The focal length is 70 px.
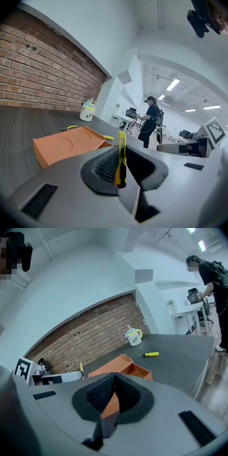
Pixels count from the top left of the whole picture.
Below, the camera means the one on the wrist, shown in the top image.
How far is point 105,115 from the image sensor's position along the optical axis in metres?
1.276

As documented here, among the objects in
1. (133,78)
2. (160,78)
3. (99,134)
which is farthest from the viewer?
(160,78)

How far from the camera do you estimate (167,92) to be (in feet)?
11.701

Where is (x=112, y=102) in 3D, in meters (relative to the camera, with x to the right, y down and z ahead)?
(-0.040, -0.228, 1.285)

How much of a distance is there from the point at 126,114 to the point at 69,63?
2.546 meters

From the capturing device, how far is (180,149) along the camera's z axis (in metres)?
0.101

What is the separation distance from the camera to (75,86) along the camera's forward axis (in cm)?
74.6

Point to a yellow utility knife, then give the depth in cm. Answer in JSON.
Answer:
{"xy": [121, 157], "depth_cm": 9.8}

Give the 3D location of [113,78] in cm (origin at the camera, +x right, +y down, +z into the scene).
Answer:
(-1.2, -61.5, 107.2)

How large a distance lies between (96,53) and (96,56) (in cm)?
3.9

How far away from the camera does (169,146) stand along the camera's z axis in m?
0.123

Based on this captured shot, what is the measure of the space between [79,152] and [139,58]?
1.717 metres

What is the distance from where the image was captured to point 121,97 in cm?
212.6

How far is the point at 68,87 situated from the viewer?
2.241 ft

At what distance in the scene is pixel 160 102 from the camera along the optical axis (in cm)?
487.7

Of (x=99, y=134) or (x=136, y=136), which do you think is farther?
(x=136, y=136)

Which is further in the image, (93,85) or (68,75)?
(93,85)

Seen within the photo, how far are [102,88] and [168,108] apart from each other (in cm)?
589.7
